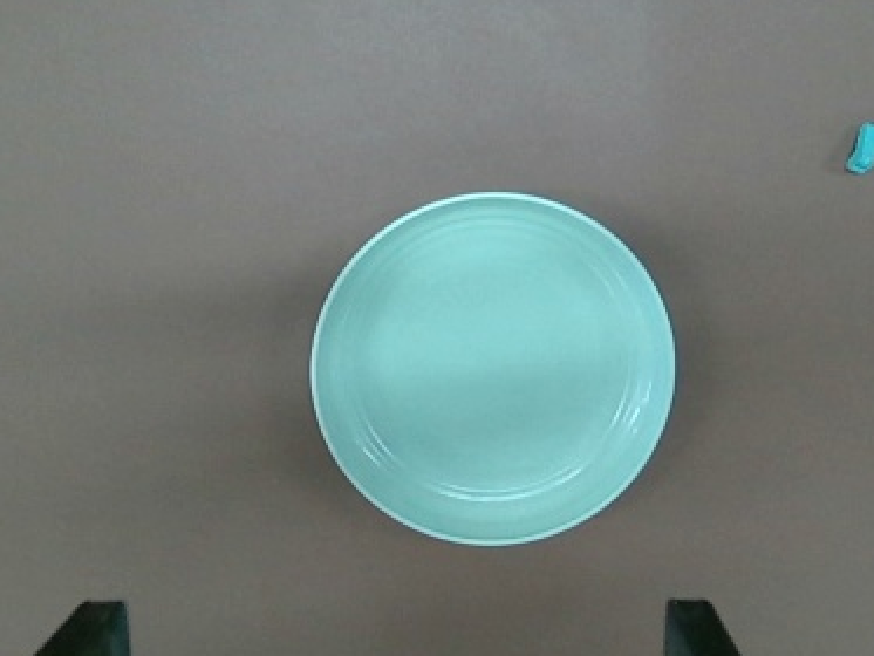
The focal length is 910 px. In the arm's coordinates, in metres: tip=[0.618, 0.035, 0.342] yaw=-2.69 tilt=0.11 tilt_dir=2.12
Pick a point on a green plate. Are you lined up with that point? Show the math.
Green plate: at (493, 359)
Going straight down, the gripper lands at: (431, 270)
Offset right in the picture ≈ 0.033 m
Offset up in the picture ≈ -0.051 m
Picture right, in the arm's axes = (cos(yaw), sin(yaw)) = (cos(-2.69), sin(-2.69)) = (-0.900, -0.436)
Picture up, in the arm's axes = (-sin(yaw), cos(yaw)) = (0.436, -0.900)
Move = offset right × picture right + offset up × picture up = 0.033 × (-0.900, -0.436) + (-0.051) × (0.436, -0.900) = (-0.052, 0.032) m
Target = tip + move = (0.618, 0.035) + (-0.052, 0.032) = (0.566, 0.067) m
Length of the move = √((-0.052)² + 0.032²) = 0.061 m
Lined up (within 0.02 m)? 0.061 ≥ 0.02, so no
